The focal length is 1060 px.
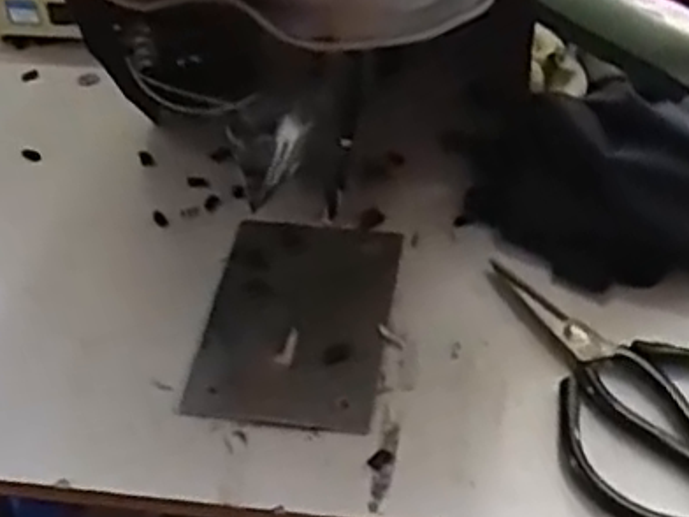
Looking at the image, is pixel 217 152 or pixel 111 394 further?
pixel 217 152

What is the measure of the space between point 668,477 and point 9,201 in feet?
1.323

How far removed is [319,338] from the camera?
538 mm

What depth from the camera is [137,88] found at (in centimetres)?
66.9

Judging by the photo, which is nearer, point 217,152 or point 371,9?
point 371,9

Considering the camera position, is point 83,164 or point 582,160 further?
point 83,164

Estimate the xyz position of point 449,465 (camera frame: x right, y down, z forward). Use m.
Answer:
(0.047, 0.093, 0.478)

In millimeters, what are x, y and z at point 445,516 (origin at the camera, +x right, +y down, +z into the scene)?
(44, 112, 459)

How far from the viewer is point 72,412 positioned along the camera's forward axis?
0.511 metres

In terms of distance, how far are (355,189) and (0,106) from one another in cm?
24.7

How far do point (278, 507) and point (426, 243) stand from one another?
19.3cm

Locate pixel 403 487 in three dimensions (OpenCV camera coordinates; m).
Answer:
(0.026, 0.103, 0.474)

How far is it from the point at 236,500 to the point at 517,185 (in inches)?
9.21

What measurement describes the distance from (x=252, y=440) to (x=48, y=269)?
17.0 centimetres

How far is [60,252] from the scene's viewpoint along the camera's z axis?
1.966 ft

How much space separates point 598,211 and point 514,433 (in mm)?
138

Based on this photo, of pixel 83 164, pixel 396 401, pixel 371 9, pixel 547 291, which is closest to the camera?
pixel 371 9

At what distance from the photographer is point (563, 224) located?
57.0 centimetres

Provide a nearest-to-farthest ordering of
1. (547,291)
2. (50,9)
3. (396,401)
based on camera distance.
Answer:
(396,401), (547,291), (50,9)

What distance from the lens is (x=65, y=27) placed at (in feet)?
2.393

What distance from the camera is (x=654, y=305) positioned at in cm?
55.8

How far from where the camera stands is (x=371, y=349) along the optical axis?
0.533 m

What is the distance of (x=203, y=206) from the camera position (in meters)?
0.621
